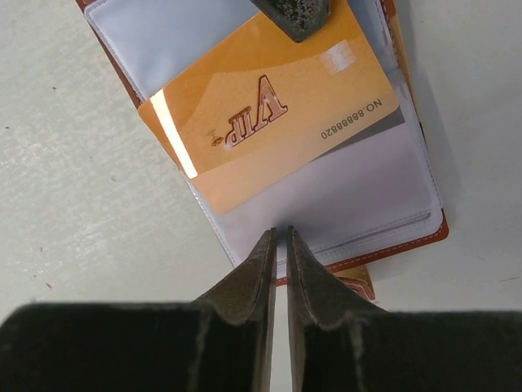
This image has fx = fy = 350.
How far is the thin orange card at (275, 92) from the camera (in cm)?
12.6
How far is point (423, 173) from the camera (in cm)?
13.6
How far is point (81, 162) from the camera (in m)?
0.166
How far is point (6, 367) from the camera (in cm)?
2.9
